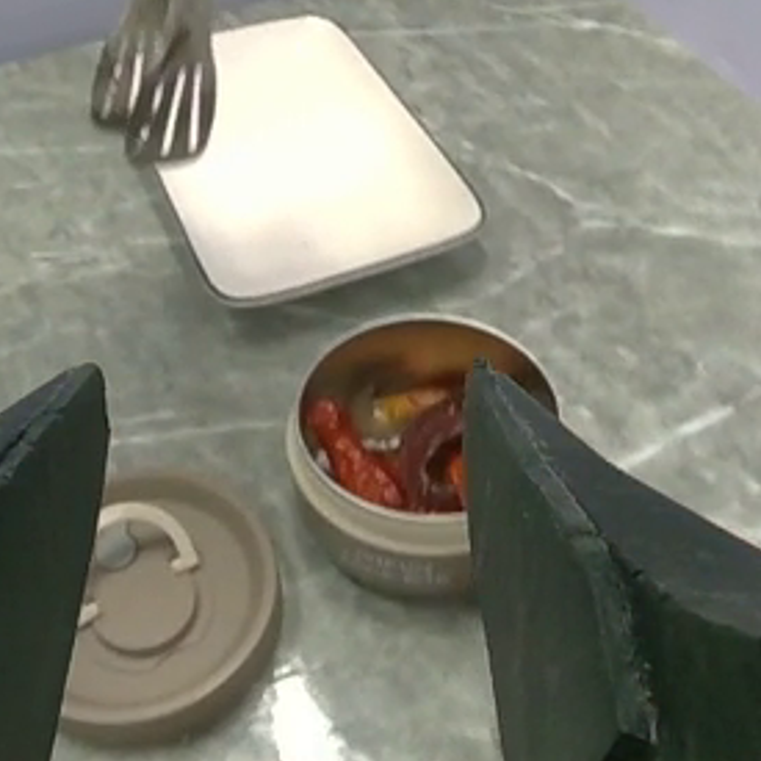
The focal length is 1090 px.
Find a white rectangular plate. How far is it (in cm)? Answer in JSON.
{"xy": [316, 192], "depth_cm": 61.7}
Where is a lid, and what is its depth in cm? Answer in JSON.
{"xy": [181, 610], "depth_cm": 42.7}
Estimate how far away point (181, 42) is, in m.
0.462
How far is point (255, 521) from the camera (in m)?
0.454
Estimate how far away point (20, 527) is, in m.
0.107
